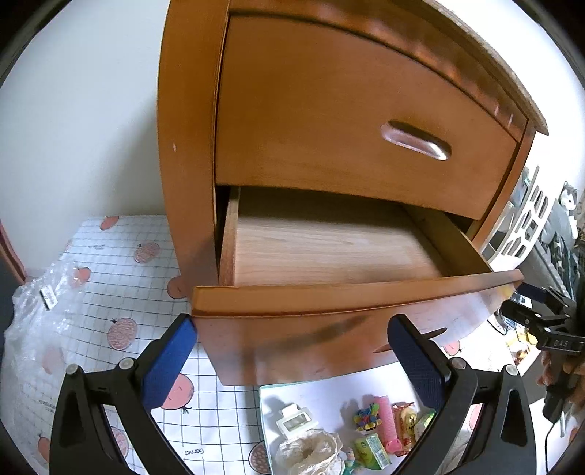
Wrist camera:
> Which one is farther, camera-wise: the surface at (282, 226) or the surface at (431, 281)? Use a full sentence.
Given the surface at (282, 226) and the surface at (431, 281), the farther one from the lens is the surface at (282, 226).
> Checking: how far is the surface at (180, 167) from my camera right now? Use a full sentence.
The surface at (180, 167) appears at a camera distance of 16 cm.
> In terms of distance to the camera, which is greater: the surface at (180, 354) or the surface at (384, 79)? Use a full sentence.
Seen from the camera, of the surface at (180, 354) and the surface at (384, 79) the further one is the surface at (384, 79).
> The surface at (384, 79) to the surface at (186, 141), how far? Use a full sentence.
The distance separating the surface at (384, 79) and the surface at (186, 141) is roughly 16 cm.
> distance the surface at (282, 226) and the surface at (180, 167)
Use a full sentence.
The surface at (282, 226) and the surface at (180, 167) are 17 cm apart.
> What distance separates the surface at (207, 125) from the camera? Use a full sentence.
Looking through the camera, the surface at (207, 125) is about 14 cm away.
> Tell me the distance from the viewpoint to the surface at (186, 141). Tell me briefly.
The surface at (186, 141) is at a depth of 14 cm.
